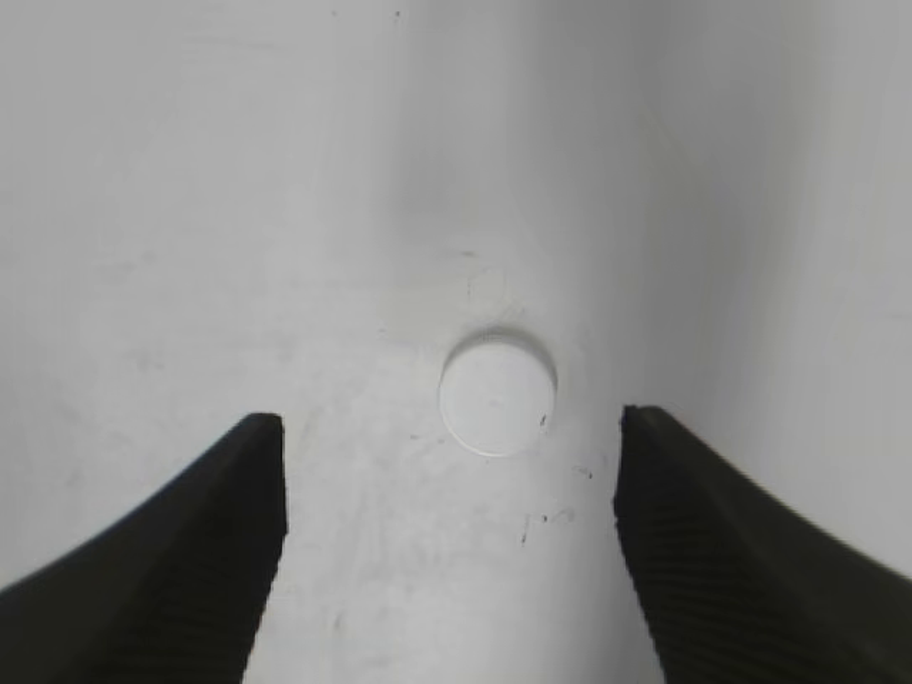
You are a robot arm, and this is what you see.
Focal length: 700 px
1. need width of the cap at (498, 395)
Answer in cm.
3.7
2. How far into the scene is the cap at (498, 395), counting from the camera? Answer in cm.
22.4
